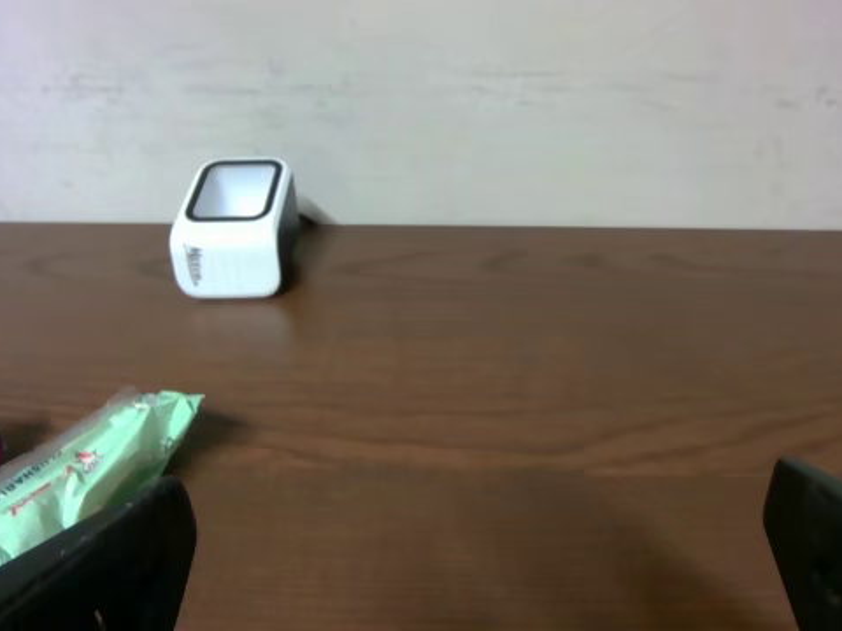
Looking down the gripper's axis, the fingertips are behind the teal pack by 14 centimeters.
The arm's lateral step to align the jaws with the teal pack is 18 centimeters left.
